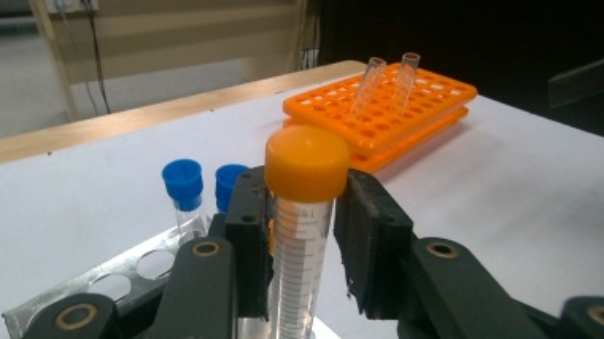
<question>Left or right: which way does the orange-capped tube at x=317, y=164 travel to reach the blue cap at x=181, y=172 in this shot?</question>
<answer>left</answer>
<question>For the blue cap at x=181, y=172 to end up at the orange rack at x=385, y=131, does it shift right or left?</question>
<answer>right</answer>
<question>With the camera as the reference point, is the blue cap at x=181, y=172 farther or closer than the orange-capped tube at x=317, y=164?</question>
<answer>farther</answer>
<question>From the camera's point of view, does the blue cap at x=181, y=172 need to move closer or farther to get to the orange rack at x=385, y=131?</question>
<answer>farther</answer>
